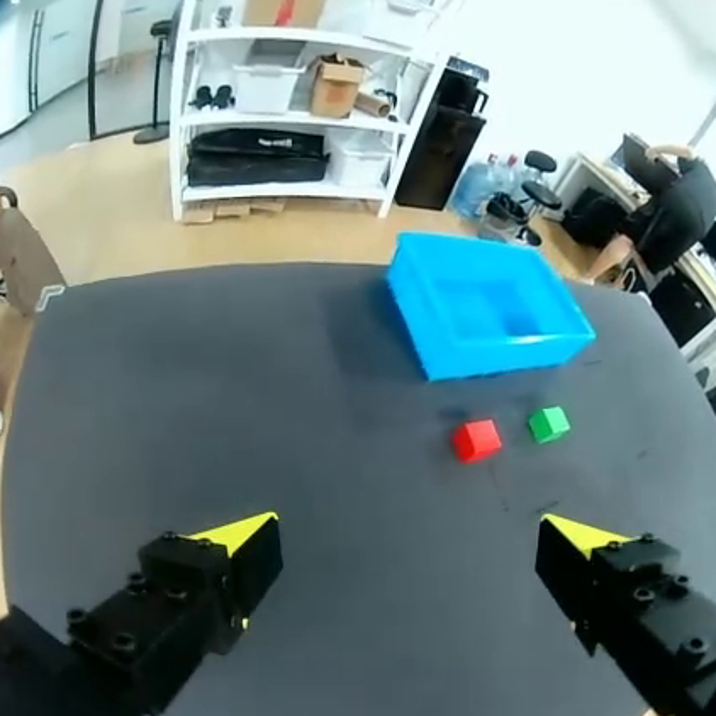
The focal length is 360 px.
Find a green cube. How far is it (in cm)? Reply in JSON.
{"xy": [548, 425], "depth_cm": 36.0}
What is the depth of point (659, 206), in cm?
140.0
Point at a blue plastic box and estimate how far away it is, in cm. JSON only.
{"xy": [484, 306], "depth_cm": 46.4}
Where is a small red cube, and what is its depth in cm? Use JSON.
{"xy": [477, 440], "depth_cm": 32.0}
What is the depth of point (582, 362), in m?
0.487
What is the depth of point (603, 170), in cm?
191.4
